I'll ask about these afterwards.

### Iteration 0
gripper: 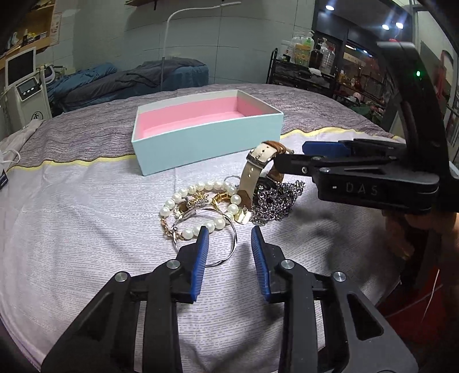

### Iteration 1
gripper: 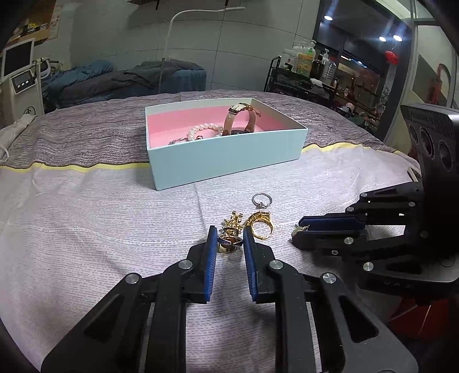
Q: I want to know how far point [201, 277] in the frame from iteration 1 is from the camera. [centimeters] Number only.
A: 7.4

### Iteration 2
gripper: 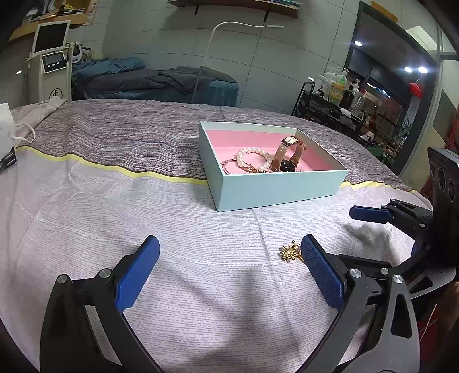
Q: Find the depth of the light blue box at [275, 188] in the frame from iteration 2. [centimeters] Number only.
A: 19.2
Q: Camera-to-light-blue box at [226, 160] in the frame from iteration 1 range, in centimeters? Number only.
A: 18.6
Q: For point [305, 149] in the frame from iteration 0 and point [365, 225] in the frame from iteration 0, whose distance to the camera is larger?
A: point [305, 149] in the frame from iteration 0
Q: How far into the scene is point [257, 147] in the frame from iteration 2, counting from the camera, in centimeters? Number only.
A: 32.8
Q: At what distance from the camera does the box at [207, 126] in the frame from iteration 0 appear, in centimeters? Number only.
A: 19.1
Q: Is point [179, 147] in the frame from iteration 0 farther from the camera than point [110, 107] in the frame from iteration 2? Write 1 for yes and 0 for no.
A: 0
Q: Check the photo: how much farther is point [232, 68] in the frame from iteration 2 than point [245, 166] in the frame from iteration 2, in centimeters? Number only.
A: 102.4
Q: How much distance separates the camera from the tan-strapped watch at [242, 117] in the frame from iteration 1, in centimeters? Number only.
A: 32.6
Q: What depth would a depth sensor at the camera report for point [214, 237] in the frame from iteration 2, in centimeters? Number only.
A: 15.8
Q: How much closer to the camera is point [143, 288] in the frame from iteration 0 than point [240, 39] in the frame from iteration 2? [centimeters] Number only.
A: 106.5
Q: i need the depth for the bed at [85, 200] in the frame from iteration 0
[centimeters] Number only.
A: 14.7
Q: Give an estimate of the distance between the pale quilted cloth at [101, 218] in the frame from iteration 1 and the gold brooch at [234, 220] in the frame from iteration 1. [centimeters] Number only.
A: 12.1
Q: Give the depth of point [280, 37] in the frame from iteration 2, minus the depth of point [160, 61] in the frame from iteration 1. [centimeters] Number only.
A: 22.4
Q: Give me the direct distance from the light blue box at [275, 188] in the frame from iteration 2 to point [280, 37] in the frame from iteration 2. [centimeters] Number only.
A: 150.6
